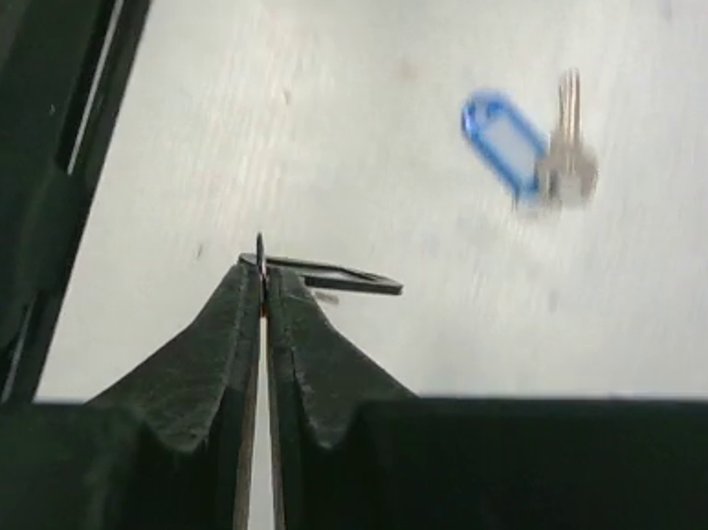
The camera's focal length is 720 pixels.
<question>Distance of pixel [342, 303] from the lens? A rough figure will do.</question>
<answer>Around 31 cm</answer>
<question>How far are pixel [244, 178] and pixel [479, 265] from each other? A rough figure will do.</question>
<answer>Around 11 cm</answer>
<question>depth of pixel [37, 490]
A rough figure will do.</question>
<answer>Around 3 cm</answer>
<question>how far away is pixel [244, 178] from the camera in this shot
A rough figure will do.</question>
<answer>Around 32 cm</answer>
<question>Which one is closer up, pixel [210, 353] or pixel [479, 265]?</question>
<answer>Pixel [210, 353]</answer>
<question>I want to know how far pixel [635, 331] is from the camera. A rough figure will do.</question>
<answer>Around 30 cm</answer>
<question>how far away is pixel [518, 184] from the camera in this shot
A rough figure will do.</question>
<answer>Around 31 cm</answer>
